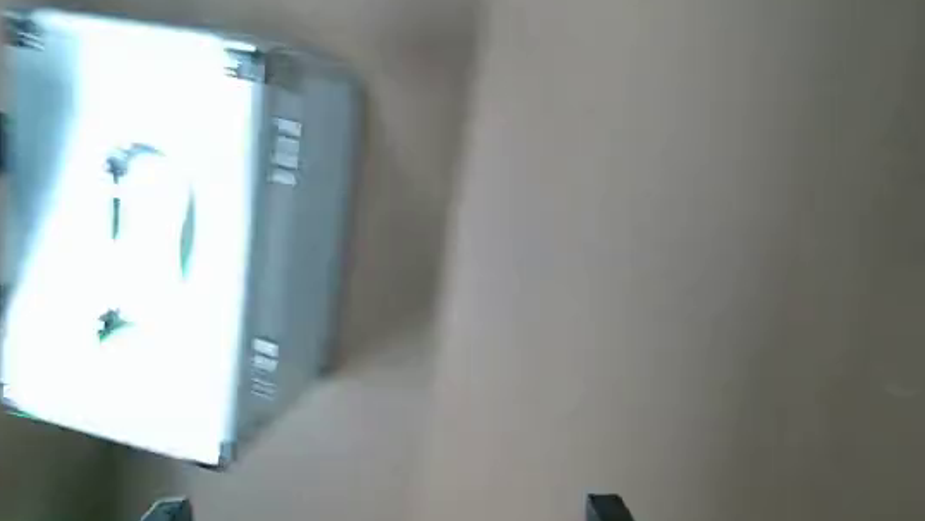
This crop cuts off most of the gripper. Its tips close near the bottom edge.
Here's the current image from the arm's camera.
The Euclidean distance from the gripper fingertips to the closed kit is 266 mm.
